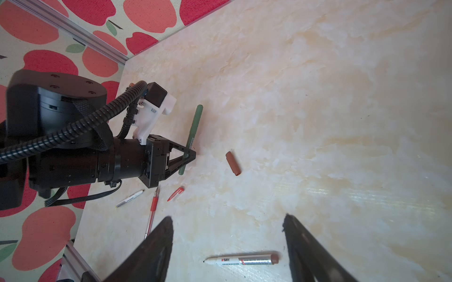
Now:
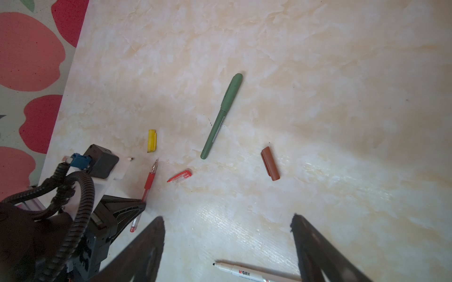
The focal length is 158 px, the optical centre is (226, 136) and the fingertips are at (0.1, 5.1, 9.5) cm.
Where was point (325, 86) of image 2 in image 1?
[258, 101]
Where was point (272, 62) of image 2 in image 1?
[226, 96]
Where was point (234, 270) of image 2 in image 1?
[218, 260]
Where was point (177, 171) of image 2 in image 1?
[174, 190]
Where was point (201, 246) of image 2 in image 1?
[195, 249]
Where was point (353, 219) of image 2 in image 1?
[293, 188]
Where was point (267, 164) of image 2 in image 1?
[231, 165]
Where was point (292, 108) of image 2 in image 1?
[242, 121]
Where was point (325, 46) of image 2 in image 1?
[254, 77]
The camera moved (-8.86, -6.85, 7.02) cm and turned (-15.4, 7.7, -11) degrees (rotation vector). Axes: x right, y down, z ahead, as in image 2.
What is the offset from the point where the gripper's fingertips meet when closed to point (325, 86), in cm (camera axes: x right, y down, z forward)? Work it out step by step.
Same point in image 1: (258, 101)
Lens distortion: small
With the camera's turn undone = (258, 101) rotated by (15.4, -7.7, 11) degrees = (249, 60)
Parallax in x = 249 − 325 = -76 px
Pixels from centre = 249 − 226 = 23 px
Depth = (focal length × move right − pixels from centre × move ahead) ÷ parallax = (158 × (-8.86) − 23 × 7.02) ÷ (-76) = (-1399.88 − 161.46) ÷ (-76) = -1561.34 ÷ (-76) = 20.5 cm
Right of the camera ≈ 12.8 cm
Down from the camera ≈ -6.0 cm
From the fingertips = (right, down, depth) − fingertips = (12.8, -6.0, 20.5) − (0.1, 5.1, 9.5) = (12.7, -11.1, 11.0) cm
Between the fingers? no
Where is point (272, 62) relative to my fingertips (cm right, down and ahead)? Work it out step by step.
Same point in image 1: (226, 96)
Lens distortion: small
With the camera's turn undone = (226, 96) rotated by (15.4, -7.7, 11) degrees = (216, 45)
Parallax in x = 216 − 272 = -56 px
Pixels from centre = 216 − 226 = -10 px
Depth = (focal length × move right − pixels from centre × move ahead) ÷ parallax = (158 × (-8.86) − (-10) × 7.02) ÷ (-56) = (-1399.88 − (-70.2)) ÷ (-56) = -1329.68 ÷ (-56) = 23.7 cm
Right of the camera ≈ 6.9 cm
Down from the camera ≈ -10.3 cm
From the fingertips = (right, down, depth) − fingertips = (6.9, -10.3, 23.7) − (0.1, 5.1, 9.5) = (6.8, -15.4, 14.2) cm
Between the fingers? no
